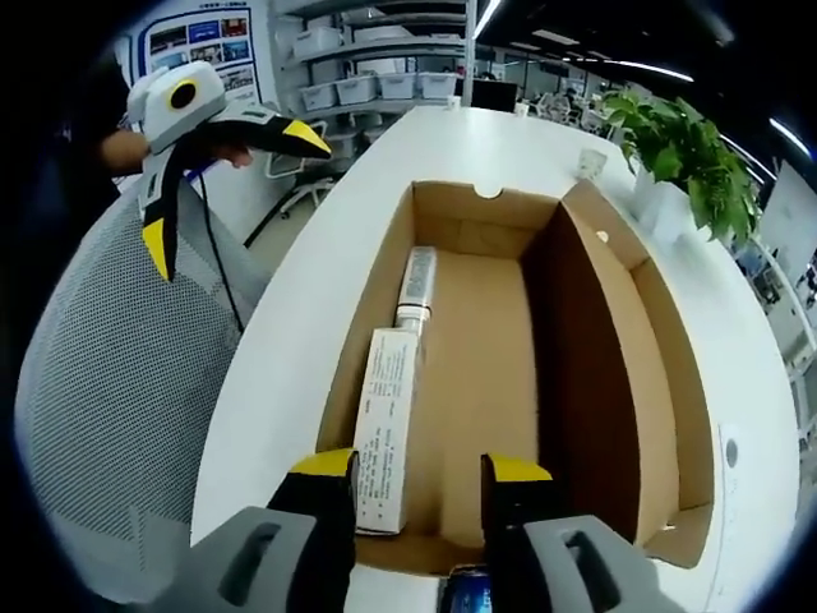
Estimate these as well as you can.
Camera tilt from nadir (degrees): 40
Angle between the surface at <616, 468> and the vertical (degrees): 8
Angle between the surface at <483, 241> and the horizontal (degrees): 90
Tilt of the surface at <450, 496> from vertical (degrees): 88
